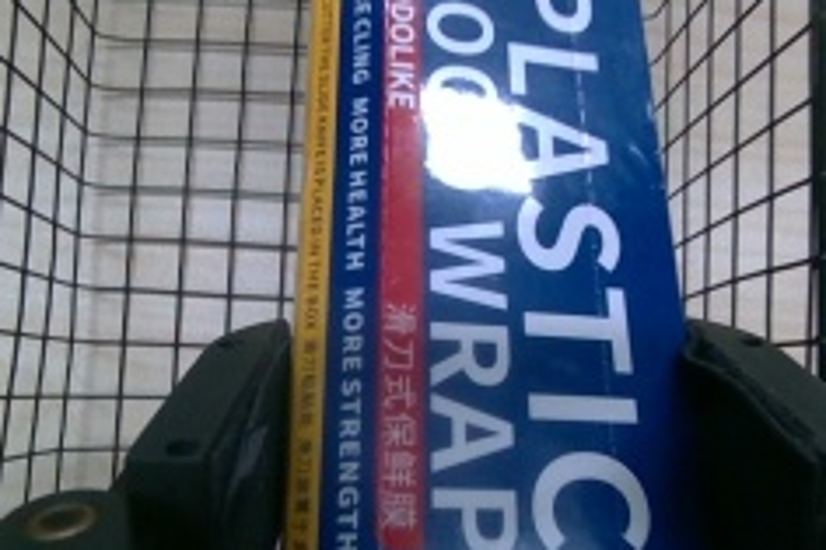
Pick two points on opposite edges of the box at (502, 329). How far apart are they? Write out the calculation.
Real span: about 4.5 cm
Edge pixels: (299, 329), (684, 329)
Span in the image = 684 - 299 = 385 px
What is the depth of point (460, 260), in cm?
8.6
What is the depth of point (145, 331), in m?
0.190
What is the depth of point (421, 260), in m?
0.085
